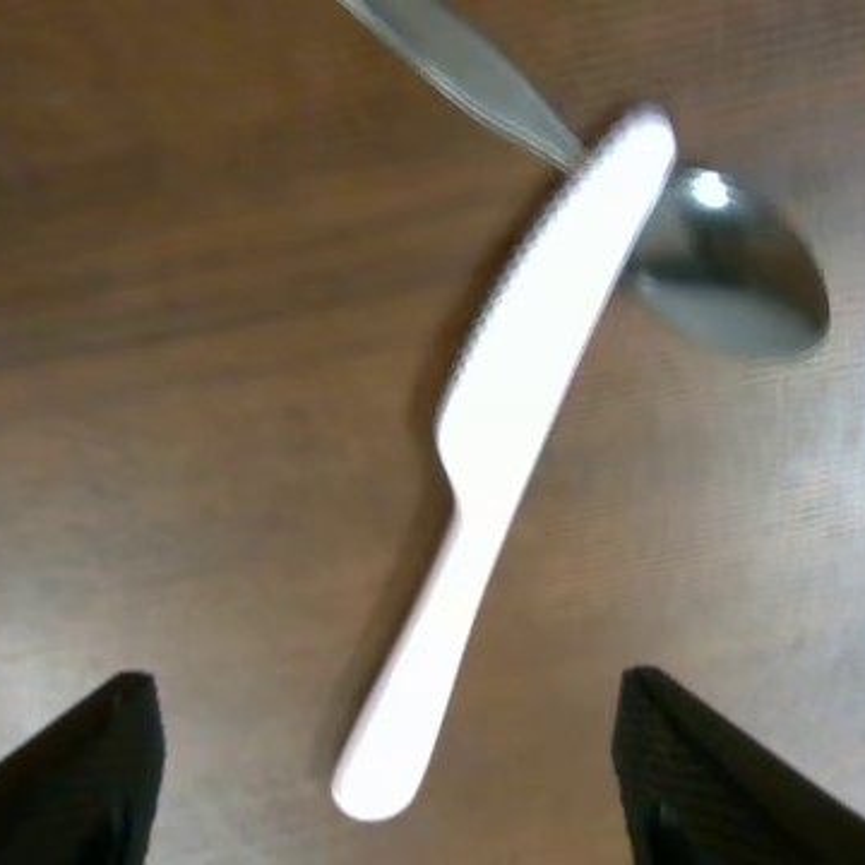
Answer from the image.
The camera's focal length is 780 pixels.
With a horizontal ruler's zero at the left edge of the photo, which has the larger reading, the knife seen at column 505, row 392 or the large metal spoon seen at column 724, row 275?

The large metal spoon

In normalised coordinates running from -1 at the left edge to +1 at the right edge, is the large metal spoon seen at column 724, row 275's horizontal coordinate negative or positive?

Positive

